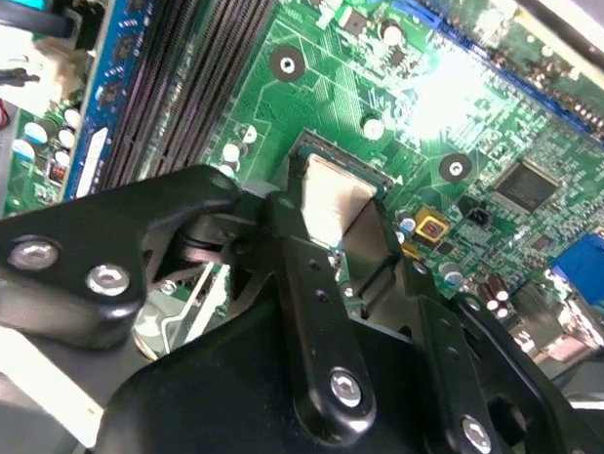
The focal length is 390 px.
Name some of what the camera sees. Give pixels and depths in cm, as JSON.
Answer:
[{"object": "cpu", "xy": [330, 194], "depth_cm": 15.0}]

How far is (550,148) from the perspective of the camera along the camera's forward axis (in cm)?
14.5

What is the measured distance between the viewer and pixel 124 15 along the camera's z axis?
0.103 m

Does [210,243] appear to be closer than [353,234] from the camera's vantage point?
Yes

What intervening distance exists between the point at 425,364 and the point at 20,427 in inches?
9.23

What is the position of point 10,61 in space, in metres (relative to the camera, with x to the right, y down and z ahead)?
(-0.085, -0.048, 0.111)

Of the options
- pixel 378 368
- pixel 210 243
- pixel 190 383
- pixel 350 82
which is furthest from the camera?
pixel 350 82

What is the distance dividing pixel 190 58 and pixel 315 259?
8.6 centimetres

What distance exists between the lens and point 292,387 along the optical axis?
0.068m

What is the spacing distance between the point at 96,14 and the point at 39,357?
0.330 ft

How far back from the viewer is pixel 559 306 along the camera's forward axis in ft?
0.555

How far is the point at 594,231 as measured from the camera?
0.163 metres

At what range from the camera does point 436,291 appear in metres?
0.120

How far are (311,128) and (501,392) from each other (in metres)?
0.104

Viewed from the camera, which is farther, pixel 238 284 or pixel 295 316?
pixel 238 284

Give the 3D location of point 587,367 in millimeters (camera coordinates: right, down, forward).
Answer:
(96, 47, 129)

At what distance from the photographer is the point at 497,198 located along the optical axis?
0.157 metres

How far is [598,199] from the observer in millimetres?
155
